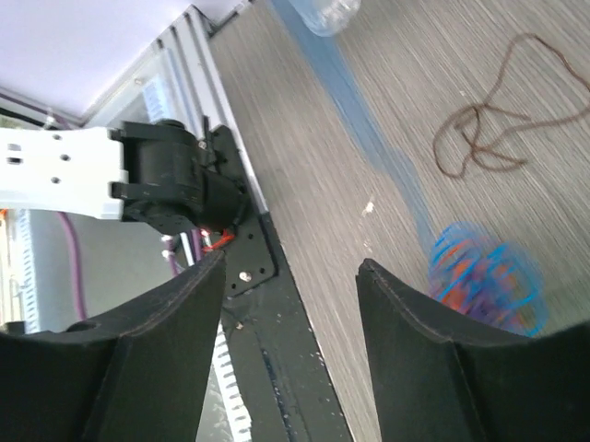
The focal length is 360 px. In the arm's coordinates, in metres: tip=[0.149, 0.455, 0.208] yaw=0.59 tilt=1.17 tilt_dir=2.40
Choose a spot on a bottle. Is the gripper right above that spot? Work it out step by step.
Bottle: at (326, 17)
Spot straight below the gripper: (402, 287)
Offset right in the picture ≈ -0.051 m
Offset up in the picture ≈ 0.274 m
Picture right, in the arm's axes = (cos(yaw), sin(yaw)) = (cos(0.59), sin(0.59)) = (0.831, 0.556)
Picture up, in the arm's axes = (-sin(yaw), cos(yaw)) = (-0.556, 0.831)
Move = offset right × picture right + offset up × picture up = -0.051 × (0.831, 0.556) + 0.274 × (-0.556, 0.831) = (-0.195, 0.199) m
Goal = tip + move = (0.149, 0.455) + (-0.195, 0.199) = (-0.046, 0.654) m
Length of the move = √((-0.195)² + 0.199²) = 0.279 m
Lined up (within 0.02 m)? 0.279 ≥ 0.02, so no
